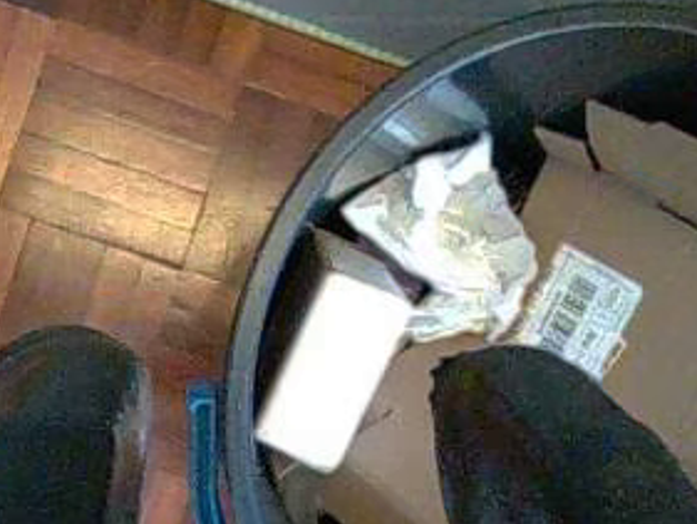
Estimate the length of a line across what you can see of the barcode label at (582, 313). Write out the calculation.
Physical span ≈ 4.0 cm
Endpoints: (538, 291), (620, 332)
Span in the image = √((620 - 538)² + (332 - 291)²) = 92 px
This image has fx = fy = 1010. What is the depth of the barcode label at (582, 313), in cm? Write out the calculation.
Depth = focal length × physical span / span in the image = 1010 × 4.0 / 92 = 43.9 cm
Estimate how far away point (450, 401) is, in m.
0.099
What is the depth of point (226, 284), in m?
0.615
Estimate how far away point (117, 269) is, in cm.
61.2
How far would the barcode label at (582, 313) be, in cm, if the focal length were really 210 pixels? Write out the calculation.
Depth = focal length × physical span / span in the image = 210 × 4.0 / 92 = 9.1 cm
